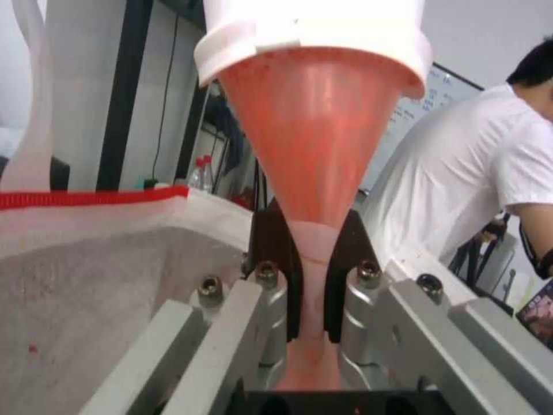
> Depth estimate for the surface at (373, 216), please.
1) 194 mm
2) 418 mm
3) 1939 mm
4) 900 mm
4
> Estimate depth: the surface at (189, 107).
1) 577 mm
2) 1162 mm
2
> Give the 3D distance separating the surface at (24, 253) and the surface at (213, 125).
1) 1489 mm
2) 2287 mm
1
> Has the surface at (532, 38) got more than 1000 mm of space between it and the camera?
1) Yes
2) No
1
